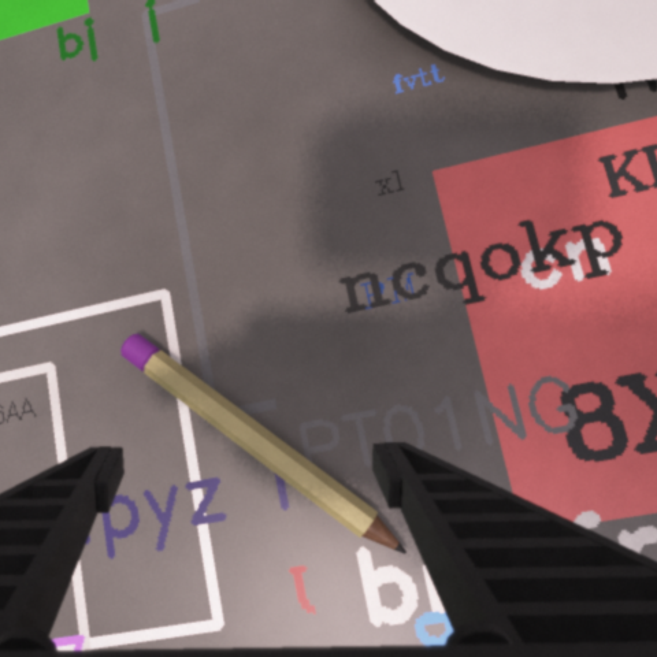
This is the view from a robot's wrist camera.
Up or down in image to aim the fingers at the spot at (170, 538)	Down.
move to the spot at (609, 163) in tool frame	Right: 4 in / up: 2 in / forward: 4 in.
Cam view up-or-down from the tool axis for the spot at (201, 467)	Down.
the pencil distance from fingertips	3 in.
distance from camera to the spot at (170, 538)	8 in.
